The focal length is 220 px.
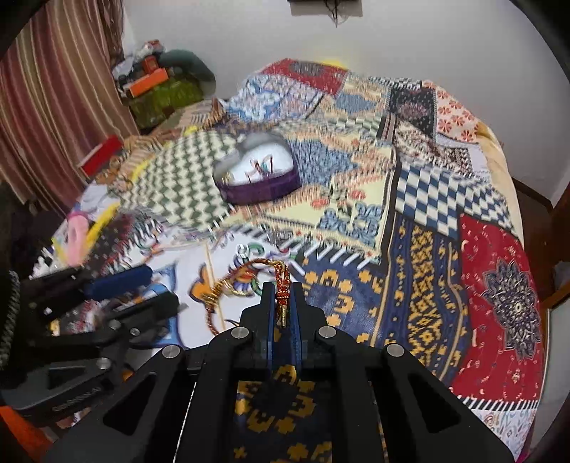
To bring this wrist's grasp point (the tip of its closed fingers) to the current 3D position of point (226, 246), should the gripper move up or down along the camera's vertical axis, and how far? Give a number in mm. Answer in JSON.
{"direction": "up", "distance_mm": 27}

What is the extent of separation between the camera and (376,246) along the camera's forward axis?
0.163 m

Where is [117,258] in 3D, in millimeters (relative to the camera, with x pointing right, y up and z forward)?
(-186, -26, 206)

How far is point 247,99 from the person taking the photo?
1.514 ft

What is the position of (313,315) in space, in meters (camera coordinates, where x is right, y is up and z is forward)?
(0.016, -0.034, 0.091)

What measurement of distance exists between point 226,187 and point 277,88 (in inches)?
16.30

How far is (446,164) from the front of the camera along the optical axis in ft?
0.834

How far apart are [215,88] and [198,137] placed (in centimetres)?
150.2

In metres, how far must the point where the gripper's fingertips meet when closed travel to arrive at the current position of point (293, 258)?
0.039

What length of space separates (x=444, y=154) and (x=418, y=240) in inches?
11.74

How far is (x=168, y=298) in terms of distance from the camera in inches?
4.87

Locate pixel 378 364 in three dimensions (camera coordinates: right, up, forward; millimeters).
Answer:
(36, -45, 62)

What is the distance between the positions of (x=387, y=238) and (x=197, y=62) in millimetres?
1684

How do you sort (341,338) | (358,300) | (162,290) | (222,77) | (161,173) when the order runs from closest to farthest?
(341,338)
(358,300)
(162,290)
(161,173)
(222,77)

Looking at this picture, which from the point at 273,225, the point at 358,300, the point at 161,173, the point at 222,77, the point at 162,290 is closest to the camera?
the point at 358,300

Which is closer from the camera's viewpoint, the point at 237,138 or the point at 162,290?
the point at 162,290

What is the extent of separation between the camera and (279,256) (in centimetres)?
16.4

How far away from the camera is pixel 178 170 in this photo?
30.0 cm

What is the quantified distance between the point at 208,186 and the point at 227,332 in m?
0.237

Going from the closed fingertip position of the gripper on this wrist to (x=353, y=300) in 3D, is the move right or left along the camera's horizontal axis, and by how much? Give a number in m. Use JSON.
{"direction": "right", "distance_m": 0.048}

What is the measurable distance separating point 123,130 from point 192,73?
2.329ft

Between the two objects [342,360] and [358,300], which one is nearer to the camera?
[342,360]

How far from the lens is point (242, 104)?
1.492 ft

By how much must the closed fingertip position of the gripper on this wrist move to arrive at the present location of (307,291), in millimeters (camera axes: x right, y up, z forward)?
(19, 0, 12)

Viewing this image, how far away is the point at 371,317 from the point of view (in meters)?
0.121

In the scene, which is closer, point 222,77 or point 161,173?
point 161,173

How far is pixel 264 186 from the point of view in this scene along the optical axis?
0.226m
